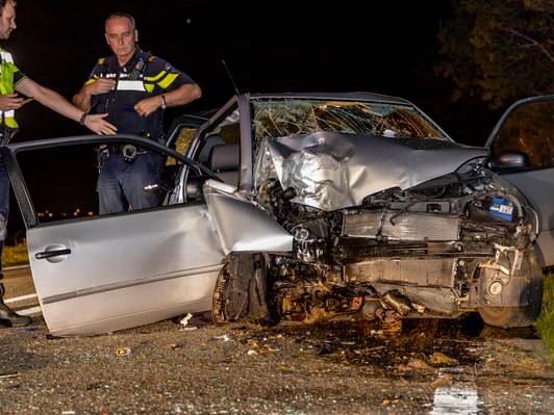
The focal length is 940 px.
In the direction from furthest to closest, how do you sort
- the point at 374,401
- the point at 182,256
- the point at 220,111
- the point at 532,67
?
the point at 532,67
the point at 220,111
the point at 182,256
the point at 374,401

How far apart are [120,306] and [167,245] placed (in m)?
0.42

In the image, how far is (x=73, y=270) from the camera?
5.08 m

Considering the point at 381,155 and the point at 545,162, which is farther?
the point at 545,162

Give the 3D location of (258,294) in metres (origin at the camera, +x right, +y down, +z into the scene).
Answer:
(-0.11, 0.50, 5.40)

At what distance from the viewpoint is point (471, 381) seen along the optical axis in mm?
4428

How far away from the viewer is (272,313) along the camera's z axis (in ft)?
18.1

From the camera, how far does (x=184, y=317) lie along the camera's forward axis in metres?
6.36

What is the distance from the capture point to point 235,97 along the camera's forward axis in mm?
6217

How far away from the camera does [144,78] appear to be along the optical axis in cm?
683

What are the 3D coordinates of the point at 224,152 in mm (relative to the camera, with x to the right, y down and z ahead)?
(-335, -352, 5964)

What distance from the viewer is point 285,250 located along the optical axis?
5.16m

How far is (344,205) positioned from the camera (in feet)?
17.8

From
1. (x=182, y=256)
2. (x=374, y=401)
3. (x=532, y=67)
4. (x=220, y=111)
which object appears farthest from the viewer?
(x=532, y=67)

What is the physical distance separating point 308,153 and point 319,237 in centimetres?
52

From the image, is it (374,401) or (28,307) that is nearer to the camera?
(374,401)

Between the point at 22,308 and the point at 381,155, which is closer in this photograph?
the point at 381,155

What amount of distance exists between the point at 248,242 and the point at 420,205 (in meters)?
1.03

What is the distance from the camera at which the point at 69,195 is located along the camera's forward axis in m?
6.72

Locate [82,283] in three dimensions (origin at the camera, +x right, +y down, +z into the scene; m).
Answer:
(-1.06, 0.41, 5.10)

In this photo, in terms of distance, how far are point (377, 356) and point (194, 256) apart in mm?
1176

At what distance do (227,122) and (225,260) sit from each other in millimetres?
1631

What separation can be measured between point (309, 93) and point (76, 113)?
166 centimetres
